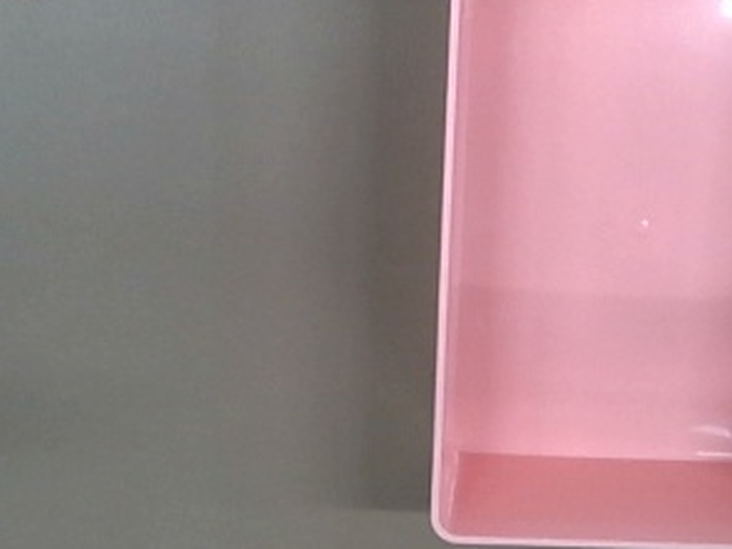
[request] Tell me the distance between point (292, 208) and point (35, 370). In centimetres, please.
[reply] 19.5cm
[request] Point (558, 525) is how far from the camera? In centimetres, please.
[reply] 52.1cm
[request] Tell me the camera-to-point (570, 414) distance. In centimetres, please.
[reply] 59.8cm
